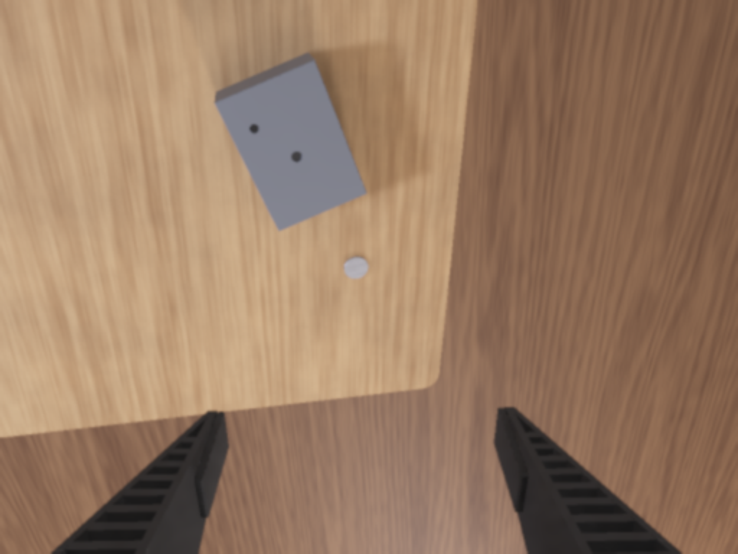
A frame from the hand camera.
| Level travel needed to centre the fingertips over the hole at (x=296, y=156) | 0.8 centimeters |
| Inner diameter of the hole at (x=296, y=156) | 0.7 centimeters |
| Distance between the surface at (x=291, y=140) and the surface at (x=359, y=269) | 12.6 centimeters |
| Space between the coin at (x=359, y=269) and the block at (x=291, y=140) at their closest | 5.8 centimeters |
